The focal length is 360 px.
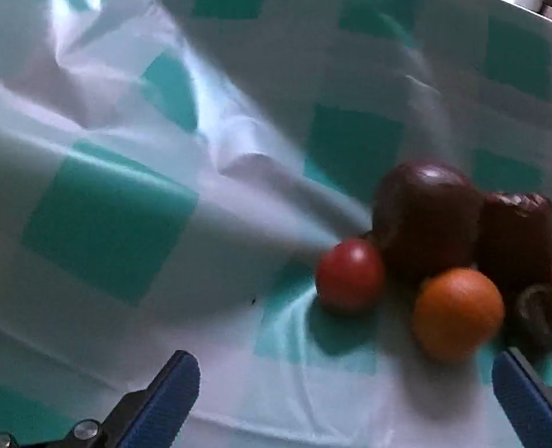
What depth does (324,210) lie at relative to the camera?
20.8cm

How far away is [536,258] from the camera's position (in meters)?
0.153

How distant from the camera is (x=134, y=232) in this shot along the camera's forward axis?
134mm

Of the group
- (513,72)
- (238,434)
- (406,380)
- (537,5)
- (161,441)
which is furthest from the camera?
(537,5)

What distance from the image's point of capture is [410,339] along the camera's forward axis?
163 millimetres

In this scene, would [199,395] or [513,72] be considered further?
[513,72]

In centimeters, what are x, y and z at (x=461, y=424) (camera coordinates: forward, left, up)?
(12.6, -8.0, -9.0)

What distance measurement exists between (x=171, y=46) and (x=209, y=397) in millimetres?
211

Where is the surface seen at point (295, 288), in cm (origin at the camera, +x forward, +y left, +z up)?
(18.2, -1.0, -3.3)

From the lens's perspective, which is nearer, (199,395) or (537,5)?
(199,395)

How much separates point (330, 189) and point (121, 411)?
0.554 ft

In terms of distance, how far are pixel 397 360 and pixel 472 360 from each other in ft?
0.138

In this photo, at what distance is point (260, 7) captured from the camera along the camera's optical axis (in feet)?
0.736

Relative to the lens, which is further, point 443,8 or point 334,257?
point 443,8

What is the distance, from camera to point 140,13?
212mm

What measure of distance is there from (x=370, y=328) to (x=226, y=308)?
0.233 feet

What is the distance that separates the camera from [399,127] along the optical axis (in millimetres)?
214

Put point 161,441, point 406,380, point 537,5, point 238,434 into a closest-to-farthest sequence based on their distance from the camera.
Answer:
point 161,441, point 238,434, point 406,380, point 537,5

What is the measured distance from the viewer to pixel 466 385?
141 millimetres

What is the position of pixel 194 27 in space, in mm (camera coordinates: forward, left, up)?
(233, 66, 144)

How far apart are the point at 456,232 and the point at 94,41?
21.9 cm

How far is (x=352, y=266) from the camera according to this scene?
0.163 metres

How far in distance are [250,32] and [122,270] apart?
7.13 inches
